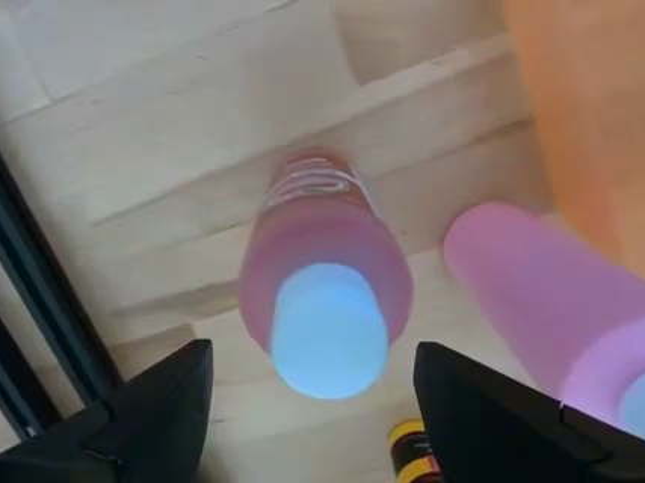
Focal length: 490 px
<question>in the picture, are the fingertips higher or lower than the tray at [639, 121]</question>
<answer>Lower.</answer>
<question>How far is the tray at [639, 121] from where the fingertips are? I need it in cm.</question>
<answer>23.5 centimeters.</answer>
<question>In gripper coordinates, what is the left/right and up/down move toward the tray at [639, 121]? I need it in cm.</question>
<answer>17.2 centimeters to the right / 4.6 centimeters up.</answer>
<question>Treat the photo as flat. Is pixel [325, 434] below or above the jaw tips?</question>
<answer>Below.</answer>
